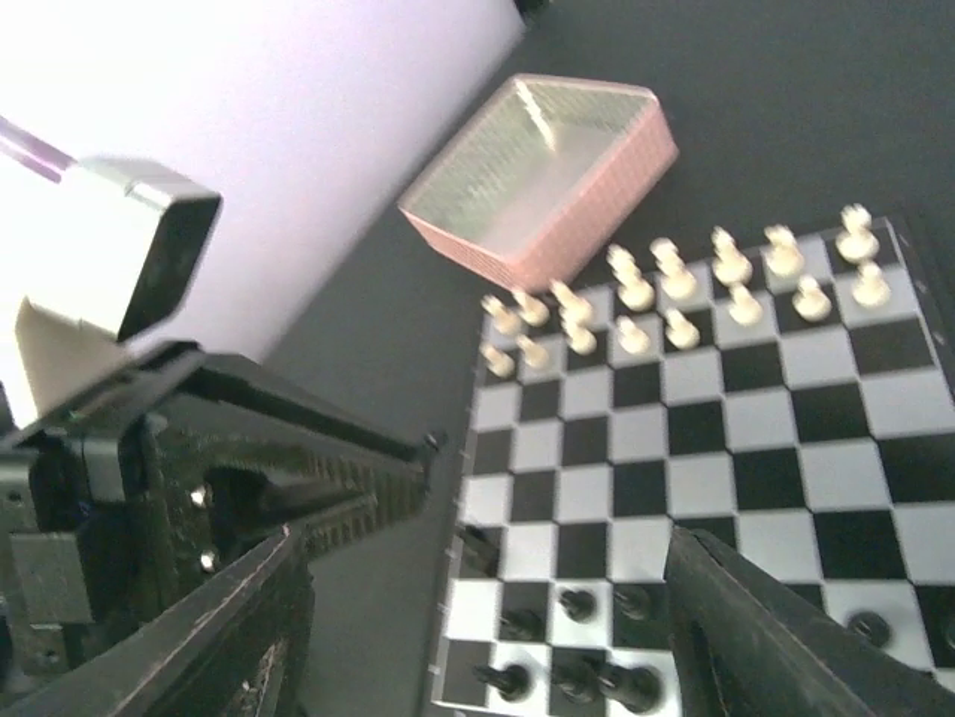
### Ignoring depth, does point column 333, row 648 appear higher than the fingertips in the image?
no

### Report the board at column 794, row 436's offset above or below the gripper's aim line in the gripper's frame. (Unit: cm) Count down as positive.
9

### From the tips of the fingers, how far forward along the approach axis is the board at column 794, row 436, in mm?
171

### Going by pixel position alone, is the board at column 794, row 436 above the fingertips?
yes

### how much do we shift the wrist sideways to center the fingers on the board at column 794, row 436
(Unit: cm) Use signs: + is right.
15

